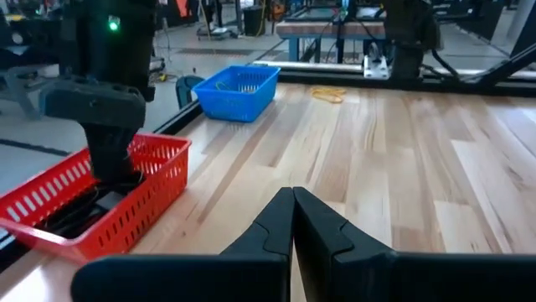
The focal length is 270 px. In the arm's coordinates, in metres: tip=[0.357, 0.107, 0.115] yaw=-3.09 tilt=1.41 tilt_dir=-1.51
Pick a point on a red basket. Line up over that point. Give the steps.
Red basket: at (159, 151)
Spot straight below the gripper: below the image
Gap right in the image ~ -0.142 m
Gap up in the image ~ 0.189 m
Image right, in the arm's axes = (cos(yaw), sin(yaw)) = (cos(-3.09), sin(-3.09)) = (-0.999, -0.052)
Image up, in the arm's axes = (-sin(yaw), cos(yaw)) = (0.052, -0.999)
Move = gap right * image right + gap up * image up = -0.142 * (-0.999, -0.052) + 0.189 * (0.052, -0.999) = (0.152, -0.181) m
New position = tip + move = (0.357, 0.107) + (0.152, -0.181) = (0.509, -0.074) m
Distance to move = sqrt(0.152**2 + (-0.181)**2) = 0.236 m
Lined up before moving (within 0.02 m)? 0.236 >= 0.02, so no
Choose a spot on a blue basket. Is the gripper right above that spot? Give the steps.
Blue basket: at (235, 93)
Spot straight below the gripper: below the image
Gap right in the image ~ -0.068 m
Gap up in the image ~ 0.333 m
Image right, in the arm's axes = (cos(yaw), sin(yaw)) = (cos(-3.09), sin(-3.09)) = (-0.999, -0.052)
Image up, in the arm's axes = (-sin(yaw), cos(yaw)) = (0.052, -0.999)
Move = gap right * image right + gap up * image up = -0.068 * (-0.999, -0.052) + 0.333 * (0.052, -0.999) = (0.085, -0.329) m
New position = tip + move = (0.357, 0.107) + (0.085, -0.329) = (0.442, -0.222) m
Distance to move = sqrt(0.085**2 + (-0.329)**2) = 0.340 m
Lined up (within 0.02 m)? 0.340 >= 0.02, so no
